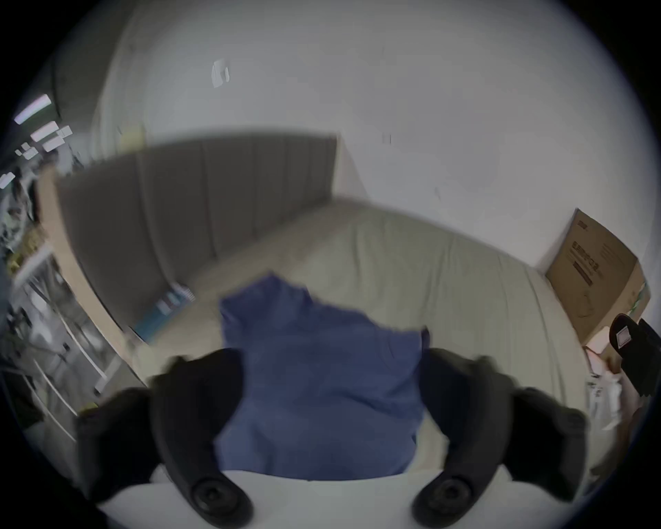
[INFO] nearest to cam (the surface at (x=229, y=241)|the surface at (x=459, y=169)): the surface at (x=229, y=241)
[INFO] distance camera to the surface at (x=222, y=156): 14.6 inches
[INFO] the surface at (x=351, y=317) depth from viewpoint: 14.9 inches
[INFO] the surface at (x=468, y=160)/the surface at (x=270, y=381) farther from lens: the surface at (x=468, y=160)
[INFO] camera depth of the surface at (x=178, y=249): 13.9 inches
[INFO] distance between the surface at (x=459, y=169) and the surface at (x=178, y=249): 46.0 inches
